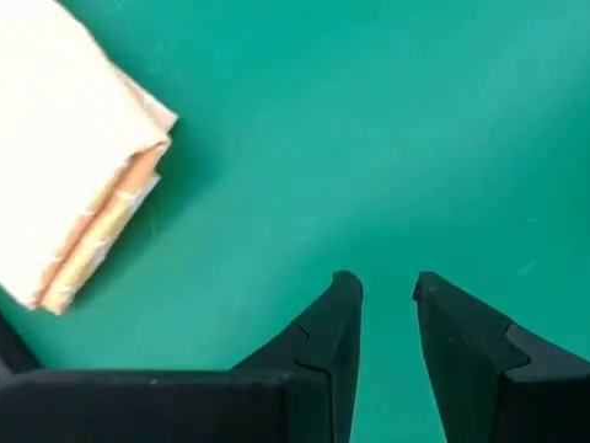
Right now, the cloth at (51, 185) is 0.177 m from the gripper tips.
